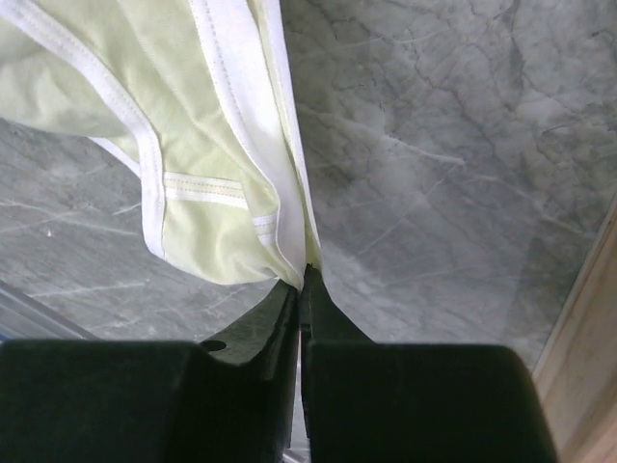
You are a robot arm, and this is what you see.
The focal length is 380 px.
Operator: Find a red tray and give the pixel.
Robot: I don't see any red tray in this image.
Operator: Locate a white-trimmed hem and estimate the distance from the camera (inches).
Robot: (280, 208), 4.8 inches
